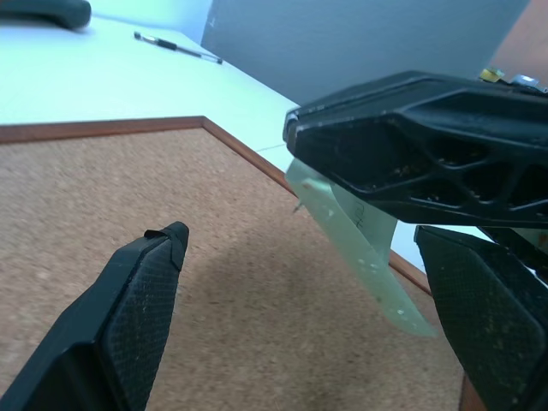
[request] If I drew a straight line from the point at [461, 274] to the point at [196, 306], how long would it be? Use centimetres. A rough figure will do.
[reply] 11 cm
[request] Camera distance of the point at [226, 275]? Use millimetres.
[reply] 170 mm
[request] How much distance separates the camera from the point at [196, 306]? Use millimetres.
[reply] 147 mm
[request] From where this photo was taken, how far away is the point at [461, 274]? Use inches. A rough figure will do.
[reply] 3 in
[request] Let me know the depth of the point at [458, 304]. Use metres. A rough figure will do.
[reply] 0.08 m
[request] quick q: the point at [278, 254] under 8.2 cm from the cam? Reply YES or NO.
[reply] NO
